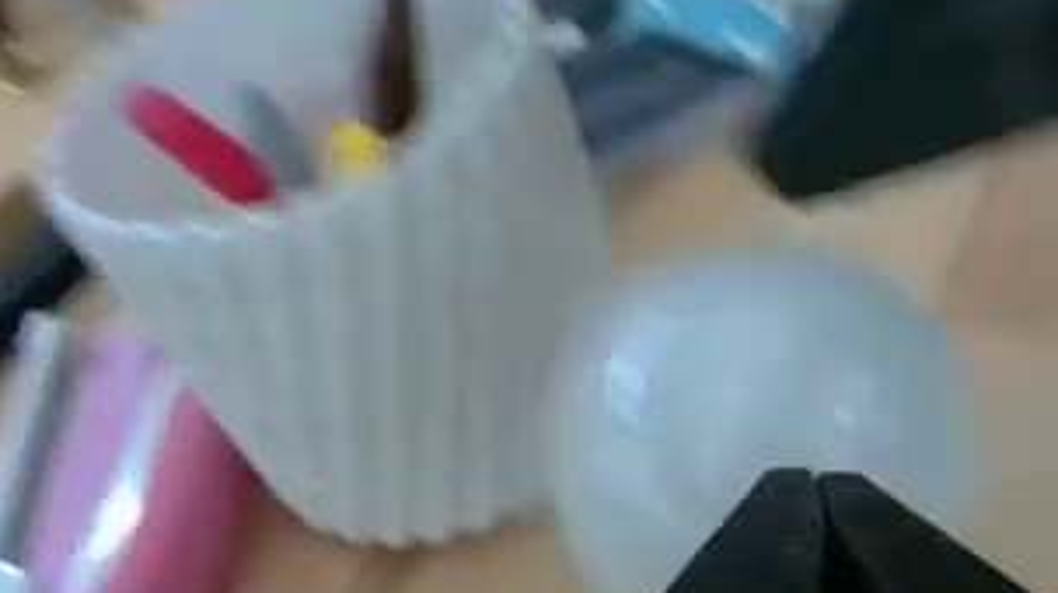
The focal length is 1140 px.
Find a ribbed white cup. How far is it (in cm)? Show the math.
Pixel: (361, 312)
Edges: (190, 383), (561, 81)
Size in pixels = sqrt((561 - 190)^2 + (383 - 81)^2) = 478 px
True size ≈ 10.9 cm
Distance from the camera = focal length * true size / size in pixels = 1140 * 10.9 / 478 = 26.0 cm
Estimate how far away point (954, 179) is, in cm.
36.2
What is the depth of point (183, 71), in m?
0.288
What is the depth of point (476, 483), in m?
0.286
